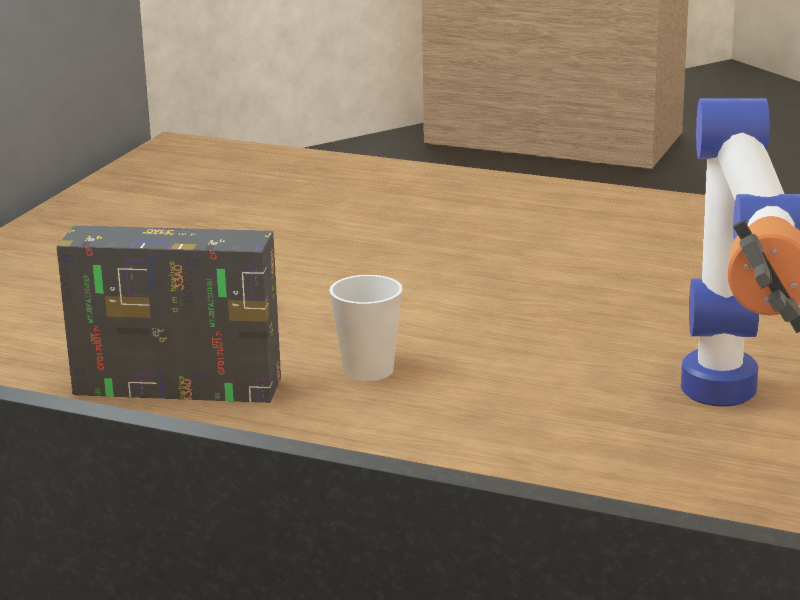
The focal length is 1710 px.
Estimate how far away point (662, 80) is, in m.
4.935
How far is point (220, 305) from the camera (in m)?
1.759
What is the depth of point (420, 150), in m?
5.170
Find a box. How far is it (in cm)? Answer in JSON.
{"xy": [170, 313], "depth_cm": 177.0}
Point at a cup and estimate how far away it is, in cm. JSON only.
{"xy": [367, 324], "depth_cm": 180.5}
